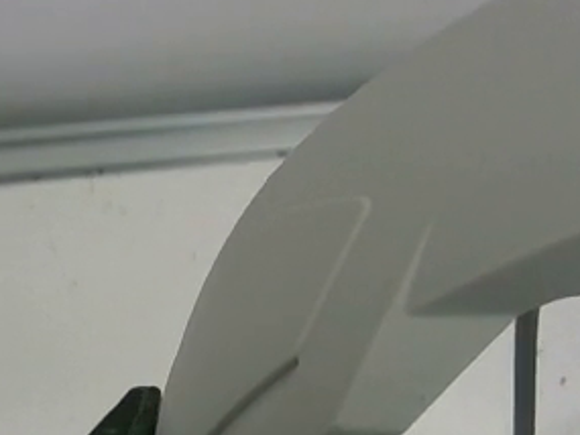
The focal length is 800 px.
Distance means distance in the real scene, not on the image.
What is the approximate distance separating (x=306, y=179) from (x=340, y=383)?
0.03m

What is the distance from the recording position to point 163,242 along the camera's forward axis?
1.918 feet

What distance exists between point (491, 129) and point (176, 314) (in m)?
0.50

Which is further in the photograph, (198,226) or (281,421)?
(198,226)

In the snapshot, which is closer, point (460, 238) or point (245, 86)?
point (460, 238)

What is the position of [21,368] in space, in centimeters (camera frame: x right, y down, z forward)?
(-18.3, 10.2, 52.1)

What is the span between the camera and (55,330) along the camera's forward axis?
0.54m

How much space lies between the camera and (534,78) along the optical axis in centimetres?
7.3

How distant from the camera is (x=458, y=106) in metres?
0.08

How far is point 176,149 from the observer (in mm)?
638

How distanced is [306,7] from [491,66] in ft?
1.81

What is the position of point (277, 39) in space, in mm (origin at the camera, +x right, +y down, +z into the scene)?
(-11, -135, 634)

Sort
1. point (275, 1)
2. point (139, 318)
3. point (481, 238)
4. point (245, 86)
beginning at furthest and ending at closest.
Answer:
point (245, 86)
point (275, 1)
point (139, 318)
point (481, 238)

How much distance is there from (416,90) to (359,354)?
0.088ft

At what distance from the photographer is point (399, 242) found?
0.240ft

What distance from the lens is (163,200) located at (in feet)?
1.97

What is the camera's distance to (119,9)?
1.854 feet

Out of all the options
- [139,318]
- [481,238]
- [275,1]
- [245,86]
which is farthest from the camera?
[245,86]

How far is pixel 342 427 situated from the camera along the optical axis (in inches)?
2.88

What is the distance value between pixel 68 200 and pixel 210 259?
11.5 centimetres

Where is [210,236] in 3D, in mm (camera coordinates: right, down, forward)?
(-60, 15, 594)

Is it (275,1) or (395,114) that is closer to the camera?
(395,114)

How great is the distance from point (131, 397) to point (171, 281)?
17.42 inches
